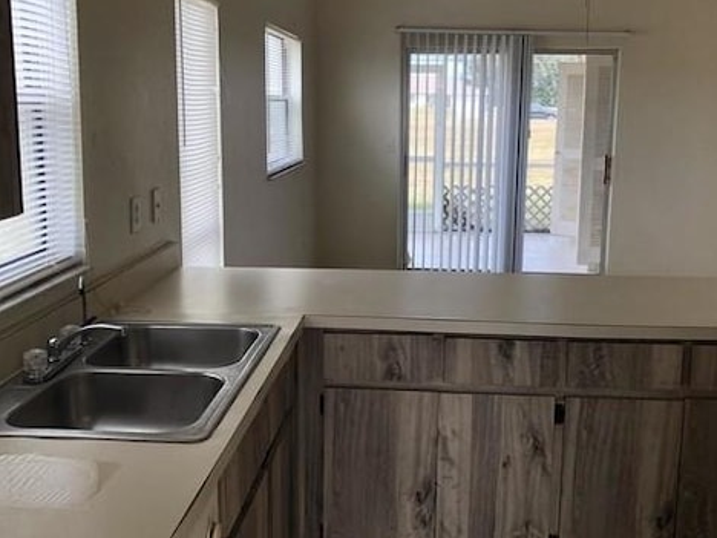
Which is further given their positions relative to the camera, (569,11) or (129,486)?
(569,11)

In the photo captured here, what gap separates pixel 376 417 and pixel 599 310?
0.77 m

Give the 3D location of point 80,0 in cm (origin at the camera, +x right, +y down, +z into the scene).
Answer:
(-73, -71, 208)

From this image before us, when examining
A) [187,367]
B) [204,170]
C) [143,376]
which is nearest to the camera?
[143,376]

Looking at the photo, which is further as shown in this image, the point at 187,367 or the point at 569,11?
the point at 569,11

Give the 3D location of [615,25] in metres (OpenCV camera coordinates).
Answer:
(2.00, -1.90, 5.99)

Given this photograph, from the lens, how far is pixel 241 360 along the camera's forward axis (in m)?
1.92

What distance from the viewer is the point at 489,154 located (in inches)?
248

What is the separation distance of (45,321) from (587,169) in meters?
5.21

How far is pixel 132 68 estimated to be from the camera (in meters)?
2.45

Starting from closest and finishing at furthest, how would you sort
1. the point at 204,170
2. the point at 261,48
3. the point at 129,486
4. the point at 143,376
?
the point at 129,486, the point at 143,376, the point at 204,170, the point at 261,48

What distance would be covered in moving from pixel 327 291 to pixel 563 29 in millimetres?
4256

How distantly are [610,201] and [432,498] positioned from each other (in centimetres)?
439

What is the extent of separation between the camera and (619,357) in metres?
2.32

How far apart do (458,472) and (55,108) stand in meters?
1.56

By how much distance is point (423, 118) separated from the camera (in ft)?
20.8

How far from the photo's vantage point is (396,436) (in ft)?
8.05

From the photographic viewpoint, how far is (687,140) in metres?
6.09

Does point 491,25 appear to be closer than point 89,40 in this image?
No

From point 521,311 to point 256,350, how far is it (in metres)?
0.86

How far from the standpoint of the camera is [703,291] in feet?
8.67

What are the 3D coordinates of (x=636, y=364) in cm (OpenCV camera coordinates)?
(83, 28, 233)

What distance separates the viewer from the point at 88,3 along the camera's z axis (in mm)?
2125
